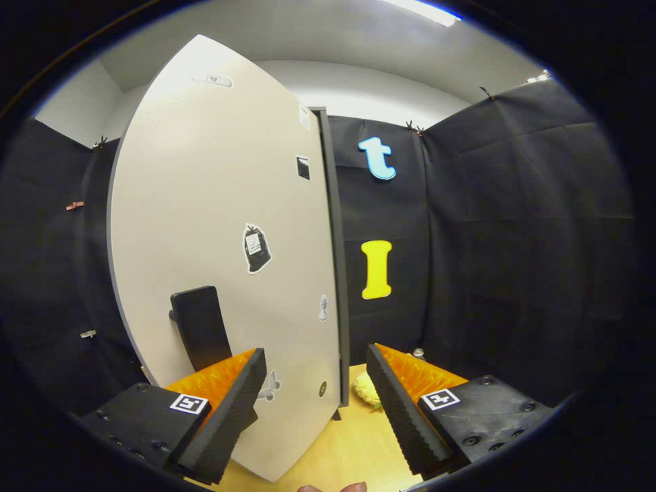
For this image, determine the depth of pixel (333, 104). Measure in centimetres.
103.8 centimetres
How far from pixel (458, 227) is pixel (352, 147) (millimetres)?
682 millimetres
